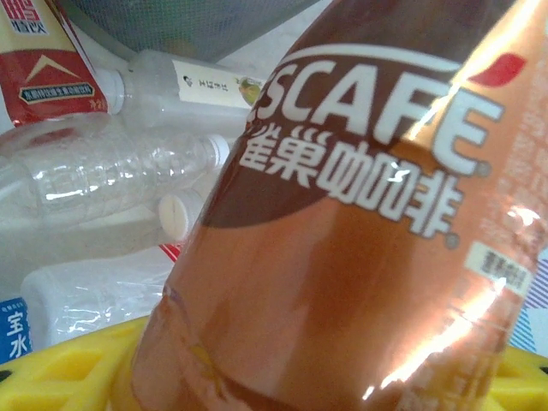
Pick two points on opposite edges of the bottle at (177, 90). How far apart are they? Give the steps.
True span ~ 5.3 cm
Edges: (173, 123), (182, 57)
Span in pixels = sqrt((182 - 173)**2 + (123 - 57)**2) = 67 px
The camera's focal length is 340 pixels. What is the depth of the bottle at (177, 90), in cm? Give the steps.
Distance = focal length * true span / span in pixels = 340 * 5.3 / 67 = 26.9 cm
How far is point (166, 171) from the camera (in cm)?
25.4
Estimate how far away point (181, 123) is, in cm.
26.8
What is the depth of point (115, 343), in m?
0.072
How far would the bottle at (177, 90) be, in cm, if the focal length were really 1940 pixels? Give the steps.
Distance = focal length * true span / span in pixels = 1940 * 5.3 / 67 = 153.5 cm
